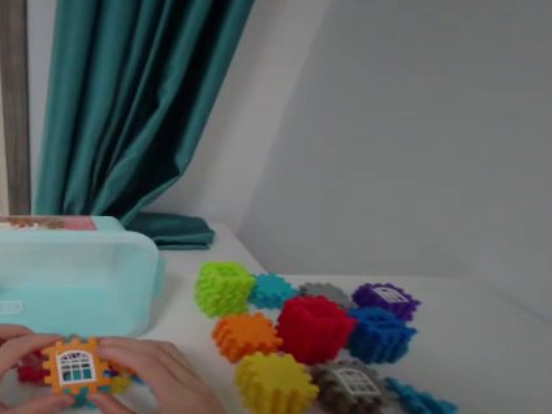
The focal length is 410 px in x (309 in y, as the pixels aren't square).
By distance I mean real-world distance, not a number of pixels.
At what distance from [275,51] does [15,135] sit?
2.304ft

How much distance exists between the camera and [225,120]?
4.069 ft

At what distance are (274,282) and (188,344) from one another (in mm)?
161

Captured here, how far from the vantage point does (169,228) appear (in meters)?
1.166

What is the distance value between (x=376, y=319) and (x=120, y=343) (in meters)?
0.328

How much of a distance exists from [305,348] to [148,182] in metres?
0.699

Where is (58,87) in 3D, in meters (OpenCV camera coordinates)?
(-0.402, -0.332, 0.747)

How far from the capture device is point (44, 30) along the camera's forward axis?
79.0 centimetres

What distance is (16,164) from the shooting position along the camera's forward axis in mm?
931

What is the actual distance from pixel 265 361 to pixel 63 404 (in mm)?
205

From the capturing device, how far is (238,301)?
1.755 ft

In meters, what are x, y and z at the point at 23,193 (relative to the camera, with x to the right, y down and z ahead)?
(-0.657, -0.053, 1.000)

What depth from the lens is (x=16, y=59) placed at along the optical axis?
30.81 inches

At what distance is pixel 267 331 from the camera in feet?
1.589

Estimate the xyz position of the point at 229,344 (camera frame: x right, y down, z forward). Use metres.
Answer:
(-0.045, 0.196, 0.468)

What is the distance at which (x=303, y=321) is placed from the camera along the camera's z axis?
487 millimetres

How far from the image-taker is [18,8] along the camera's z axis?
2.377 ft
